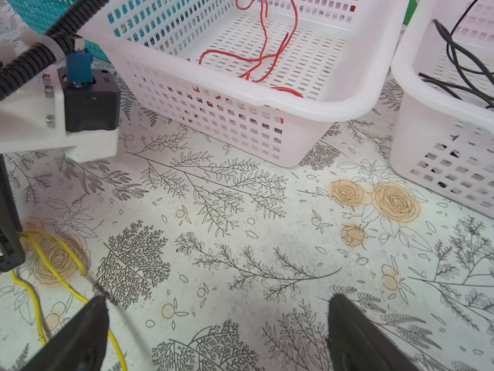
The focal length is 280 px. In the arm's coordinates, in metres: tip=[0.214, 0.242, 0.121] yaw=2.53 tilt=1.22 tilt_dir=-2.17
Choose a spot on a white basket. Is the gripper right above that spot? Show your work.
White basket: pixel (175, 15)
Spot straight below the gripper: (218, 365)
Offset right in the picture ≈ -0.053 m
Offset up in the picture ≈ 0.333 m
Picture right, in the arm's axes = (cos(yaw), sin(yaw)) = (cos(2.53), sin(2.53)) = (-0.819, 0.574)
Picture up, in the arm's axes = (-sin(yaw), cos(yaw)) = (-0.574, -0.819)
Move = offset right × picture right + offset up × picture up = -0.053 × (-0.819, 0.574) + 0.333 × (-0.574, -0.819) = (-0.148, -0.303) m
Goal = tip + move = (0.214, 0.242) + (-0.148, -0.303) = (0.066, -0.061) m
Length of the move = √((-0.148)² + (-0.303)²) = 0.337 m
Lined up (within 0.02 m)? 0.337 ≥ 0.02, so no
